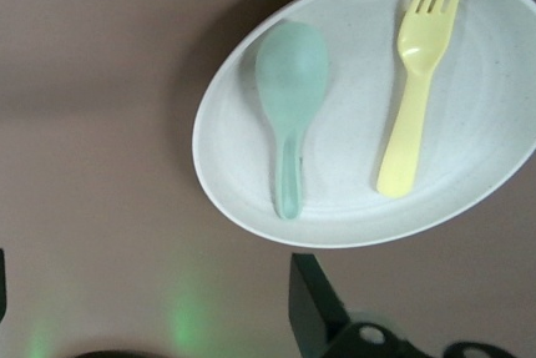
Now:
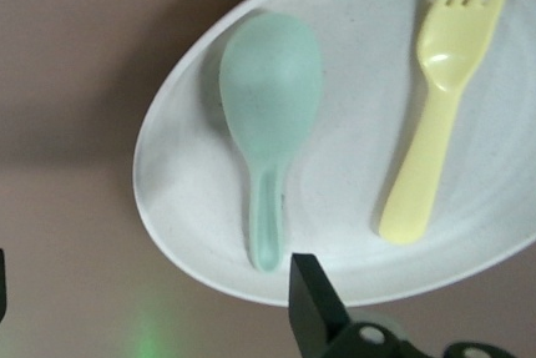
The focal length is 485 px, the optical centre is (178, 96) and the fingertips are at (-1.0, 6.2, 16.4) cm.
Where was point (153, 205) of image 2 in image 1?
[205, 165]
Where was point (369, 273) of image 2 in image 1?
[370, 221]
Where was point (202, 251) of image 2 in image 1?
[240, 202]
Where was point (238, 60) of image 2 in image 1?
[268, 55]
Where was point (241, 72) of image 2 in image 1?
[270, 64]
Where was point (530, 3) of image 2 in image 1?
[477, 10]
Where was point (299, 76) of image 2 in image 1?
[312, 66]
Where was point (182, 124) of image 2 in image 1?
[225, 103]
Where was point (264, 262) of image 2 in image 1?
[287, 212]
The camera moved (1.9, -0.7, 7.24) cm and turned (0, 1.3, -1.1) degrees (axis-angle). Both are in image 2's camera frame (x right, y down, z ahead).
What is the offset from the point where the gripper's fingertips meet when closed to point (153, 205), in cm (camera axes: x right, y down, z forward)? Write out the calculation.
Match in image 1: (205, 165)
Lens distortion: small
With the camera's turn undone = (205, 165) rotated by (0, -1.3, 1.1) degrees = (193, 165)
Disparity in x = 193 - 153 = 40 px
Pixels from centre = 193 - 178 = 15 px
Depth = (focal length · move right - pixels from centre · move ahead) / disparity = (485 · 1.9 - 15 · 7.24) / 40 = (921.5 - 108.6) / 40 = 812.9 / 40 = 20.3 cm
Right of the camera = (x - centre x) · depth / focal length = (153 - 178) · 20.3 / 485 = -1.0 cm
Down from the camera = (y - centre y) · depth / focal length = (205 - 96) · 20.3 / 485 = 4.6 cm
From the fingertips = (right, down, depth) - fingertips = (-1.0, 4.6, 20.3) - (-1.0, 6.2, 16.4) = (0.0, -1.6, 3.9) cm
Would the fingertips close on that exact spot? no
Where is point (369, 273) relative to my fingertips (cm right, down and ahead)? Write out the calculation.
Match in image 1: (370, 221)
Lens distortion: small
With the camera's turn undone = (370, 221) rotated by (0, -1.3, 1.1) degrees = (355, 223)
Disparity in y = 223 - 273 = -50 px
Pixels from centre = 223 - 96 = 127 px
Depth = (focal length · move down - pixels from centre · move ahead) / disparity = (485 · (-0.7) - 127 · 7.24) / (-50) = (-339.5 - 919.48) / (-50) = -1258.98 / (-50) = 25.2 cm
Right of the camera = (x - centre x) · depth / focal length = (369 - 178) · 25.2 / 485 = 9.9 cm
Down from the camera = (y - centre y) · depth / focal length = (273 - 96) · 25.2 / 485 = 9.2 cm
From the fingertips = (right, down, depth) - fingertips = (9.9, 9.2, 25.2) - (-1.0, 6.2, 16.4) = (10.9, 3.0, 8.8) cm
Would the fingertips close on that exact spot? no
